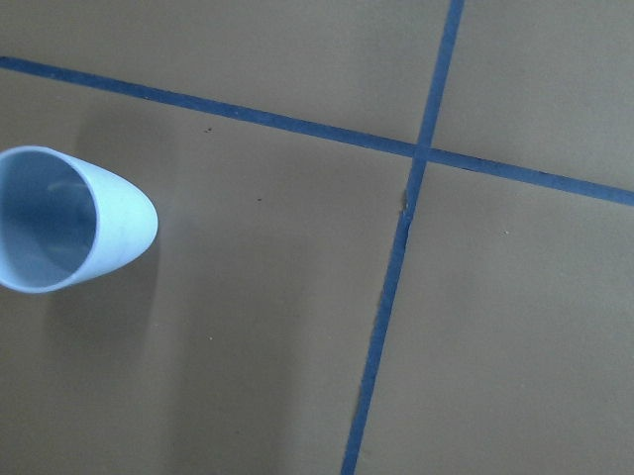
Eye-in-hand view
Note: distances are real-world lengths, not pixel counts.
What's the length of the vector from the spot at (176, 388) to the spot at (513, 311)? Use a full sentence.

A string stretched from the spot at (176, 388) to the spot at (513, 311) would measure 261 mm.

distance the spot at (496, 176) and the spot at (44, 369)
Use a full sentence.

The distance separating the spot at (496, 176) and the spot at (44, 369) is roughly 377 mm.

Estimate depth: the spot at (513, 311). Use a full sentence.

The distance between the lens and the spot at (513, 311) is 338 mm.

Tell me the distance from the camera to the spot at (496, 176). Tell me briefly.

The spot at (496, 176) sits 336 mm from the camera.

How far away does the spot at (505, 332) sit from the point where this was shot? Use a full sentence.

The spot at (505, 332) has a depth from the camera of 338 mm.

